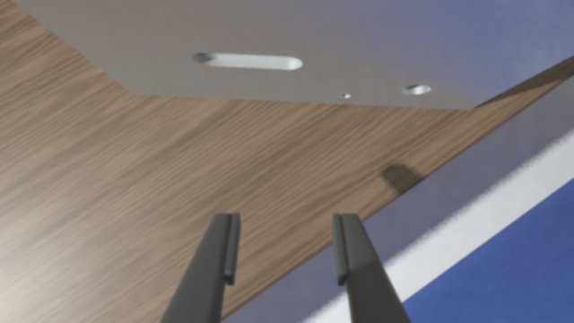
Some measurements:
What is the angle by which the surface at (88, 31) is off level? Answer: approx. 90 deg
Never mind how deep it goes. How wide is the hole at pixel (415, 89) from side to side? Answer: approx. 0.013 meters
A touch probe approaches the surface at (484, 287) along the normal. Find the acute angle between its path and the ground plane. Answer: approx. 0 deg
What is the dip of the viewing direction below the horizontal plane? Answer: approx. 83 deg
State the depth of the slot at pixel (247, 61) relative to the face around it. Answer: approx. 0.003 meters
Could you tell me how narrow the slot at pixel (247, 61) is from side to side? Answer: approx. 0.013 meters
